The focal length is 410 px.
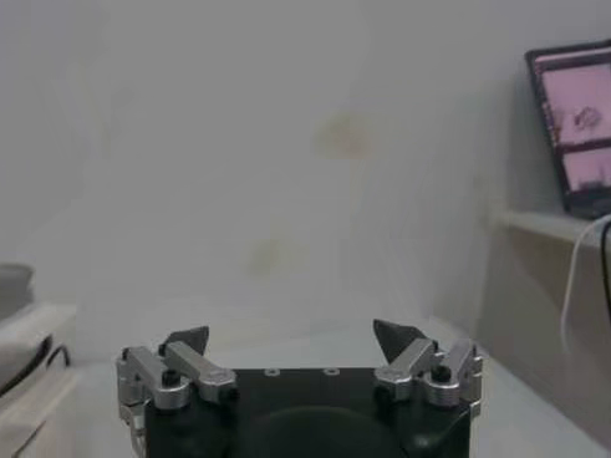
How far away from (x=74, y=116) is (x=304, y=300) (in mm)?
462

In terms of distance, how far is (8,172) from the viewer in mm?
582

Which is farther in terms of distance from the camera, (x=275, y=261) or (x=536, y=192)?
(x=536, y=192)

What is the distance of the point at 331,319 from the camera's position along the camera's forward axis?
708mm

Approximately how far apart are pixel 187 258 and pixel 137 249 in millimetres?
79

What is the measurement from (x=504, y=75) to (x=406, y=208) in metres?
0.27

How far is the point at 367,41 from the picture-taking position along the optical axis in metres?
0.65

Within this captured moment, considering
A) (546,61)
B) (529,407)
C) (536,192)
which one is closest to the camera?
(529,407)

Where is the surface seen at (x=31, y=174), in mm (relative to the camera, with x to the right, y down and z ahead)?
(-415, -82, 588)

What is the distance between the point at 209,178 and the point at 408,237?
0.35 m

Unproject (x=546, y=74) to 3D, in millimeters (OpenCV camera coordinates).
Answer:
(375, -242, 671)

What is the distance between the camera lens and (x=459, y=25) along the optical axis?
26.59 inches

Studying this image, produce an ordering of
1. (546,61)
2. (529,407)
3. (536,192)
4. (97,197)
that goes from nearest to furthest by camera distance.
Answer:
(529,407) → (97,197) → (546,61) → (536,192)

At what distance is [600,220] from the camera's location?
53.1 centimetres

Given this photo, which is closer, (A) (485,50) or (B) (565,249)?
(A) (485,50)

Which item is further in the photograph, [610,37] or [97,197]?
[610,37]

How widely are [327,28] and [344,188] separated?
0.812 feet

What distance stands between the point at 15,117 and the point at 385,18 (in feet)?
1.90

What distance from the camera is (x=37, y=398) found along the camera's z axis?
314mm

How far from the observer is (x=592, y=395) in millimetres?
815

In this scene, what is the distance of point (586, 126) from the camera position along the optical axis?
66.2 centimetres

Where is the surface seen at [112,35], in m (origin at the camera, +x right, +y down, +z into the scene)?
(-0.283, -0.283, 0.580)

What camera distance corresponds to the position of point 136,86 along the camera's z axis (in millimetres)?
597
